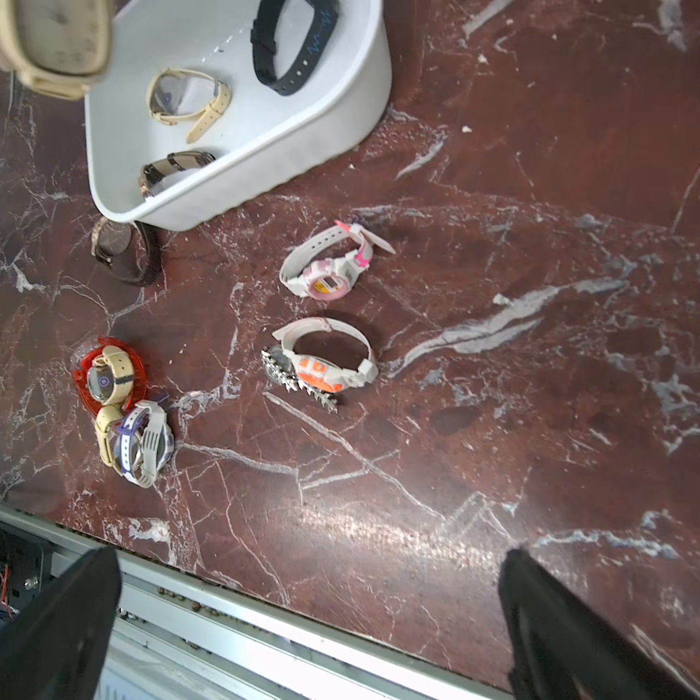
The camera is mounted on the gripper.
Input: Figure out the three-component gripper-frame offset to the white-and-pink watch near <324, 278>. (in centimetres) Return JSON. Count right and up and forward as positive.
Output: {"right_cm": 1.3, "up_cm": 1.0, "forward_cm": 18.3}
